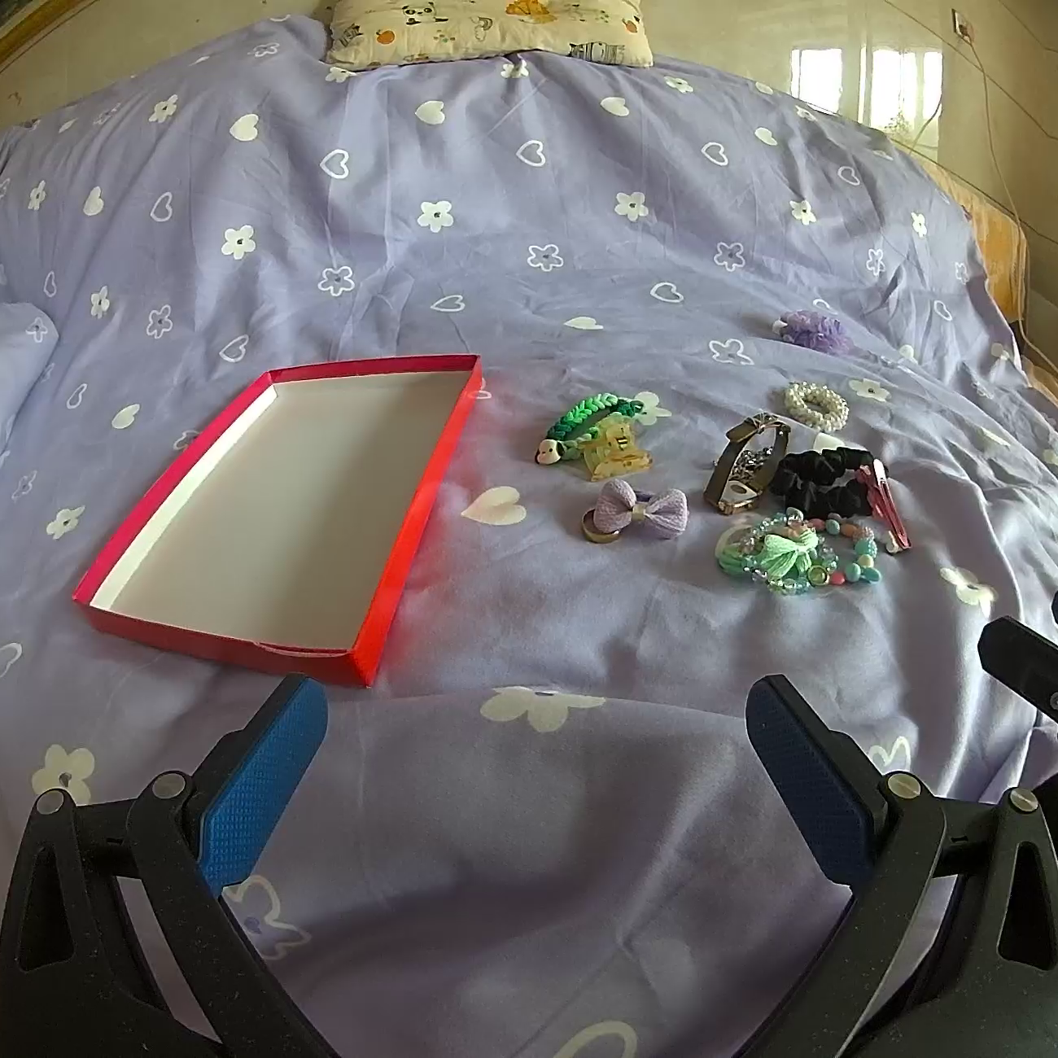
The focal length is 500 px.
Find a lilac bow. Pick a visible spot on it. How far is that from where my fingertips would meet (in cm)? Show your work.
Where the fingertips would meet: at (536, 667), depth ~ 13.1 cm
Lilac bow: at (621, 504), depth ~ 26.3 cm
Forward = object depth - fingertip depth = 26.3 - 13.1 = 13.2 cm
Right of the fingertips ~ 4.5 cm
Down from the fingertips ~ -5.1 cm
Straight-line distance = sqrt(forward**2 + right**2 + down**2) = sqrt(13.2**2 + 4.5**2 + (-5.1)**2) = 14.8 cm
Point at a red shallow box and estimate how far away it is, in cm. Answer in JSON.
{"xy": [268, 553], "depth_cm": 26.9}
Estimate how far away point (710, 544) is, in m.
0.257
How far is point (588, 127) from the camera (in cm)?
48.3
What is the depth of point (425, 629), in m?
0.224
